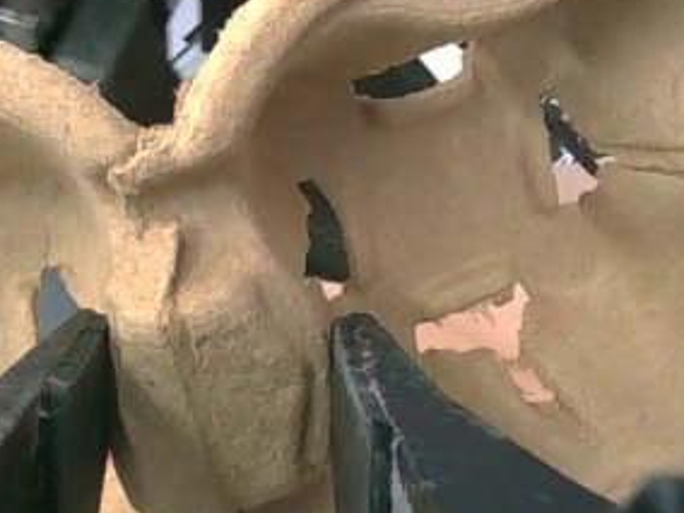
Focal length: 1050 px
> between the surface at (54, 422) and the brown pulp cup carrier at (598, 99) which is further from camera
the brown pulp cup carrier at (598, 99)
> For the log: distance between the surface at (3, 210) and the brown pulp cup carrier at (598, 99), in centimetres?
9.6 cm
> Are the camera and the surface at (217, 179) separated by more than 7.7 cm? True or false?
true
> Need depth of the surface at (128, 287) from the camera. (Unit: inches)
5.0 in
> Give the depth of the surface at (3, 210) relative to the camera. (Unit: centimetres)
15.6 cm
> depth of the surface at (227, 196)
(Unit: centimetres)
12.7 cm
